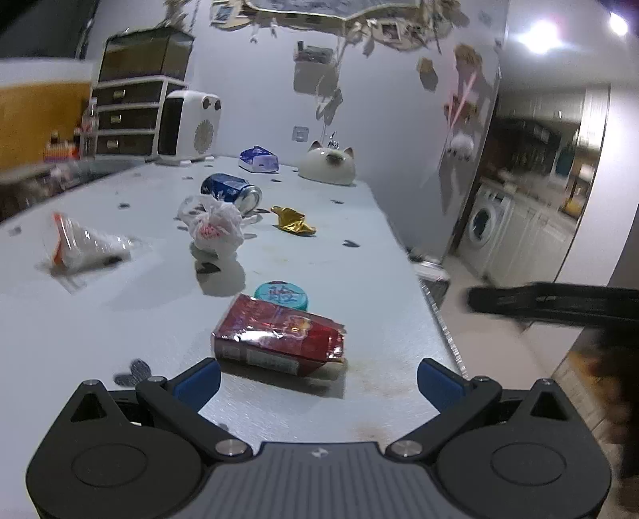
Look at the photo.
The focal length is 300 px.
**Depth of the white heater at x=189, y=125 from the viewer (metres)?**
0.70 m.

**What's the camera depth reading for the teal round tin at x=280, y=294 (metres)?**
0.26 m.

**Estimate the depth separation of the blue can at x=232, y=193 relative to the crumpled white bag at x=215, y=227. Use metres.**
0.16 m.

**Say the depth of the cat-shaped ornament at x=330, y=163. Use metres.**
0.81 m.

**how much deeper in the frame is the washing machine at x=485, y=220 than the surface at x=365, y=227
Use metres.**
2.00 m.

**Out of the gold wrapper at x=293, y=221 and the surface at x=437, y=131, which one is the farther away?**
The surface at x=437, y=131.

